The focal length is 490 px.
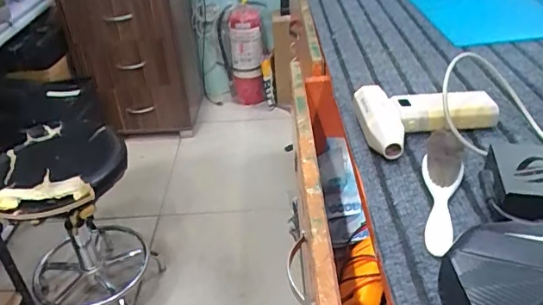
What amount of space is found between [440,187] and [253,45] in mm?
1728

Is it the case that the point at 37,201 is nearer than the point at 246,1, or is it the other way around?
the point at 37,201

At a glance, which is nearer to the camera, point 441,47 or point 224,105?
point 441,47

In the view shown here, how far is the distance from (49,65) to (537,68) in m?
1.537

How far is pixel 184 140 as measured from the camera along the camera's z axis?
6.757 ft

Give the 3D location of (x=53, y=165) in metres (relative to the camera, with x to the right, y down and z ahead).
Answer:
(-0.528, 0.032, 1.177)

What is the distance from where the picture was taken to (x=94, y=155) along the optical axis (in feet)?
3.897

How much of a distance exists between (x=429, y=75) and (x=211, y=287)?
0.971m

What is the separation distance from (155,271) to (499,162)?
120.8cm

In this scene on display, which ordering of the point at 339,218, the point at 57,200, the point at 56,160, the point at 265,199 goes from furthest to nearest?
the point at 265,199, the point at 56,160, the point at 57,200, the point at 339,218

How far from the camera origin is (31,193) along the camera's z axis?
1010 millimetres

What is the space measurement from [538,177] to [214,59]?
2077 mm

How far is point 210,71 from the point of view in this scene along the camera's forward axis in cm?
241.2

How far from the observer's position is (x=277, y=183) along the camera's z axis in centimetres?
161.5

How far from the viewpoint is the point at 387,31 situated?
76.9cm

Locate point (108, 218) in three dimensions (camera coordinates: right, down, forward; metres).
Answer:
(-0.543, 0.219, 1.614)

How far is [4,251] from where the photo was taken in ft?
4.087

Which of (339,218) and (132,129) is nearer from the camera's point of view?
(339,218)

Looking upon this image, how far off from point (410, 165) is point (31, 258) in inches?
52.97

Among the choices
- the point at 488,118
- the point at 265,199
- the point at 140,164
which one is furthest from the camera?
the point at 140,164

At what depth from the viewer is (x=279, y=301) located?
1.266 meters

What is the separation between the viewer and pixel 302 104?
0.596m

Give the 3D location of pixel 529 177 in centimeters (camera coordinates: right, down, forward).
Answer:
(20.3, 2.0, 38.2)
